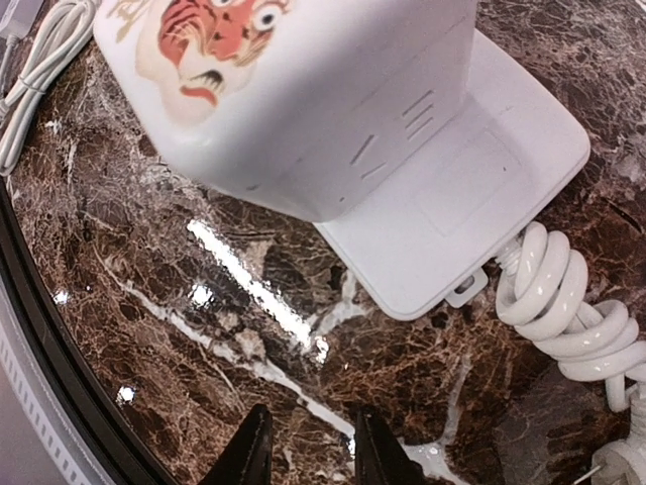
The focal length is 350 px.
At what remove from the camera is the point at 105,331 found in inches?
6.40

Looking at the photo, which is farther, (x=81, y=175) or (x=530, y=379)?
(x=81, y=175)

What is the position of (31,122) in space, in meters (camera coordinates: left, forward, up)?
(0.235, 0.210, 0.100)

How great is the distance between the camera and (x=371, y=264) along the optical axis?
0.090 m

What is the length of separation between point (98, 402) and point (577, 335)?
0.760ft

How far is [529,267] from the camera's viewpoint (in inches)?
3.16

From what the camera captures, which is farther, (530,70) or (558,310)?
(530,70)

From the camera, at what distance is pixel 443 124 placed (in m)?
0.081

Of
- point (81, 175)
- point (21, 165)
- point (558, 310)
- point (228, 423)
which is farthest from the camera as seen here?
point (21, 165)

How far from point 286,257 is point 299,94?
0.313ft

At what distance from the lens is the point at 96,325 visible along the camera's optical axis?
6.52 inches

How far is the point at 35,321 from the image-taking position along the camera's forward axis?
19.1 cm

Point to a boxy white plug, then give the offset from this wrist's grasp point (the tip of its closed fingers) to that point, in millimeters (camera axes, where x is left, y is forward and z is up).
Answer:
(293,91), offset (3, -57, 69)

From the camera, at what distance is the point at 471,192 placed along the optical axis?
81 mm

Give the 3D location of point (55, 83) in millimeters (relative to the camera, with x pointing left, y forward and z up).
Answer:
(205, 201, 127)

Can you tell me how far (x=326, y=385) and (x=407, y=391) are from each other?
30 mm

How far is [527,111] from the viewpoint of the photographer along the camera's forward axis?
0.077 meters

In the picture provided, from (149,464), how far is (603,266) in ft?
0.763
